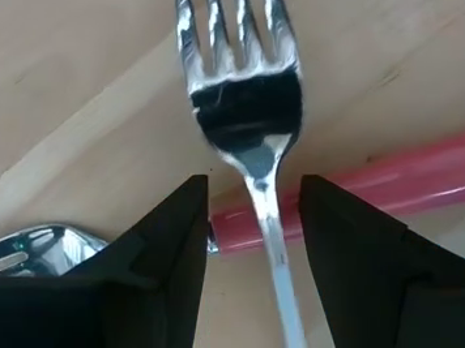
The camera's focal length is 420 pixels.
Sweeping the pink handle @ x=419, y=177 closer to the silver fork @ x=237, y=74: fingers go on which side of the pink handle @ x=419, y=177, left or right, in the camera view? right
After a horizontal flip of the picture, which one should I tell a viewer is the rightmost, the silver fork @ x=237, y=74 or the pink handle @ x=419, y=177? the silver fork
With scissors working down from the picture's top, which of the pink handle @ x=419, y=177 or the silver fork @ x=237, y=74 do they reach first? the silver fork
